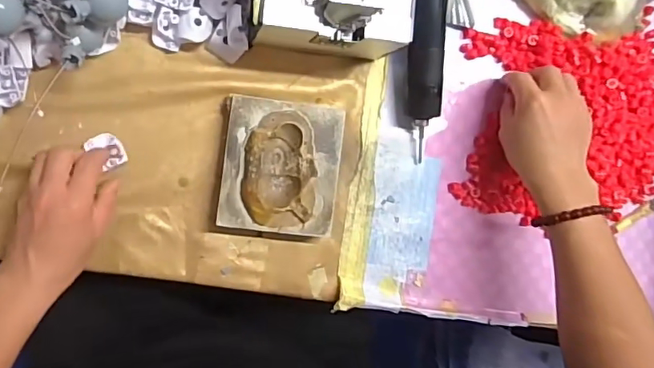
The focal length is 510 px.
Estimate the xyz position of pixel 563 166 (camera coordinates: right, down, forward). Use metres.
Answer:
(0.196, -0.016, 0.458)

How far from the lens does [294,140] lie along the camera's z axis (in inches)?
17.69

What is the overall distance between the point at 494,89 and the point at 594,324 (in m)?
0.228

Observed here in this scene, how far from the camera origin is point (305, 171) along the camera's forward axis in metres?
0.451

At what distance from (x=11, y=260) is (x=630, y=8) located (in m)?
0.607

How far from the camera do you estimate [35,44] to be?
38.4 cm

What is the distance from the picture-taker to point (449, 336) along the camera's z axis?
3.316 ft

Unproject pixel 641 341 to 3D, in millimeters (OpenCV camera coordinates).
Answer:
(231, 116, 422)

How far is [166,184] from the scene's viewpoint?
0.453 metres

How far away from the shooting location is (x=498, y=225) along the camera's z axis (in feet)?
1.799

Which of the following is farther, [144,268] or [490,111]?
[490,111]

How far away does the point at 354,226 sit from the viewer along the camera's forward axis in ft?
1.637

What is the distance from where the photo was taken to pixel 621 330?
16.82 inches

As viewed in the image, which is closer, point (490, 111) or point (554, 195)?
point (554, 195)

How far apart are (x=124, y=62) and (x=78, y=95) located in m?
0.050

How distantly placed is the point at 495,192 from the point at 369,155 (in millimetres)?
134

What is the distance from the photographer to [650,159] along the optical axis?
58.2cm

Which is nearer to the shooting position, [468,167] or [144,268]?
[144,268]

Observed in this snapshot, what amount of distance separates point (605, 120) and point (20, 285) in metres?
0.549

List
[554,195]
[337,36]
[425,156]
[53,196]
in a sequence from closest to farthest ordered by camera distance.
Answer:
[53,196] → [337,36] → [554,195] → [425,156]

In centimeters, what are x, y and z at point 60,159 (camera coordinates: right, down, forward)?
(-20.7, -1.9, 37.0)

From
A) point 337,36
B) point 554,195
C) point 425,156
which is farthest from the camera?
point 425,156

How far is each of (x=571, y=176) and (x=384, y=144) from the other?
0.158m
